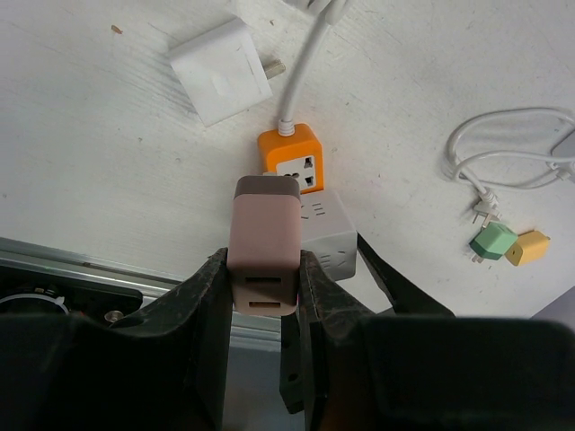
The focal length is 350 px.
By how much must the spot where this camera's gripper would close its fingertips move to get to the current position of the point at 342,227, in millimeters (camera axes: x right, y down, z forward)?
(54, -10, 129)

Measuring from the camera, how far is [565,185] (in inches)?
18.36

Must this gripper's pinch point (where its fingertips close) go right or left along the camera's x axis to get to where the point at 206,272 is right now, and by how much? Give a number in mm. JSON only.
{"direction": "left", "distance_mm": 19}

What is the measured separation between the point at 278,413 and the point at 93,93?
670mm

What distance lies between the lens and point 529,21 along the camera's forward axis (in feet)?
0.997

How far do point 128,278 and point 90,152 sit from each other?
0.153 metres

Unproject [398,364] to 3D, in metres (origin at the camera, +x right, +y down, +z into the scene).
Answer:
(0.010, 0.013, 0.031)

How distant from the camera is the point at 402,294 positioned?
251mm

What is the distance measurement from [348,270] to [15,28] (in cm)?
29.3

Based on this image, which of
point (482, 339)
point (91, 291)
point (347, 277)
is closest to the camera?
point (482, 339)

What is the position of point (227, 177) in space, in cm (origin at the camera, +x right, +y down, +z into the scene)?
(-4.9, -3.9, 32.7)

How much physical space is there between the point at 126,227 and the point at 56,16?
0.177m

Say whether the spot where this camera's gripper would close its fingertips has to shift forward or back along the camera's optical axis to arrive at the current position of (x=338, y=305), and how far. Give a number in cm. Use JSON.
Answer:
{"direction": "back", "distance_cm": 6.2}

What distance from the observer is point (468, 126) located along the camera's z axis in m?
0.353

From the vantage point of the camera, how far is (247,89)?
0.249m

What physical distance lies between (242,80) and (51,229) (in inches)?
8.66

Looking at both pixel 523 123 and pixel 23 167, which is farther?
pixel 523 123

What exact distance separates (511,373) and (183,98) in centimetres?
28.1

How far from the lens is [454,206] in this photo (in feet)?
1.424

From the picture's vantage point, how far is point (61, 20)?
0.223 metres

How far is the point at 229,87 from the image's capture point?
9.64 inches

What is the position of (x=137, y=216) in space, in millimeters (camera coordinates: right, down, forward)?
(-134, -2, 330)

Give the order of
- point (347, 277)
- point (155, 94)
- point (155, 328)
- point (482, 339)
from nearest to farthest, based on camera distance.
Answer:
1. point (482, 339)
2. point (155, 328)
3. point (155, 94)
4. point (347, 277)

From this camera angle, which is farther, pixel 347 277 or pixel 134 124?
pixel 347 277

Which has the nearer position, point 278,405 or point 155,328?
point 155,328

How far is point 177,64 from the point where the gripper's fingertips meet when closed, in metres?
0.154

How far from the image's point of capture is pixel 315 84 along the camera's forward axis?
0.959ft
